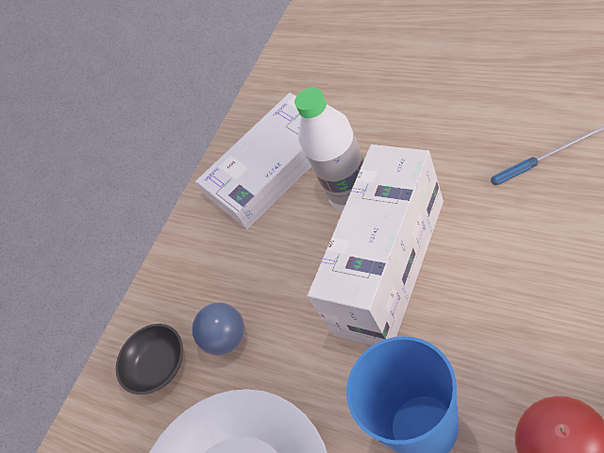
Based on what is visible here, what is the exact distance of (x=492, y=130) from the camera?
788 mm

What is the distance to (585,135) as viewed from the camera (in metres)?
0.73

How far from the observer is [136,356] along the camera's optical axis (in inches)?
30.28

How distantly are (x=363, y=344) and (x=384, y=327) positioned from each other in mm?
52

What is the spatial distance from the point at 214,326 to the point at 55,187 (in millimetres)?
1786

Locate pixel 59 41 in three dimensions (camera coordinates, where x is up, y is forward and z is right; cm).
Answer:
(77.0, 281.1, -101.0)

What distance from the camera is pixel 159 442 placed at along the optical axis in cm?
68.8

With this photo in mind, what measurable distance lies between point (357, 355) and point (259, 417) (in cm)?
11.7

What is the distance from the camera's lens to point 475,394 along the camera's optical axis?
628 mm

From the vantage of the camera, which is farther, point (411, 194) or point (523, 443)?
point (411, 194)

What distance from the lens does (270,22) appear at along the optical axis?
2.41 metres

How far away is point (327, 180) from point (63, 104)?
6.810 feet

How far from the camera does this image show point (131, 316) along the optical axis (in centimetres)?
81.3

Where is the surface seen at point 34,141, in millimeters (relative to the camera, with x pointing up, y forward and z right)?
(315, 2487, -988)

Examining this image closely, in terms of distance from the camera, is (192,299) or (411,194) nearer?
(411,194)

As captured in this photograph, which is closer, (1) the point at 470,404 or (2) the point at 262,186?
(1) the point at 470,404

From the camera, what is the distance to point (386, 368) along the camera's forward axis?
595mm
